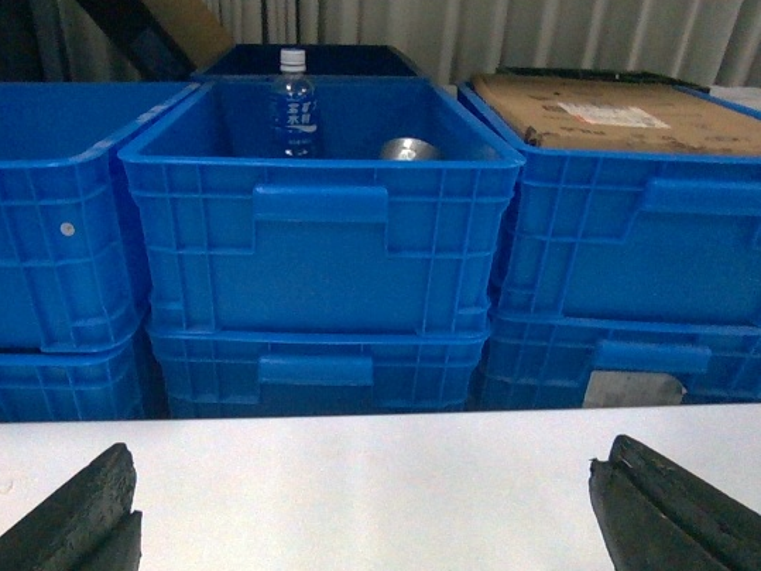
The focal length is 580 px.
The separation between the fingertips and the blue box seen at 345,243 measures 37.7 cm.
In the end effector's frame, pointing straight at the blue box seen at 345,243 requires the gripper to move down.
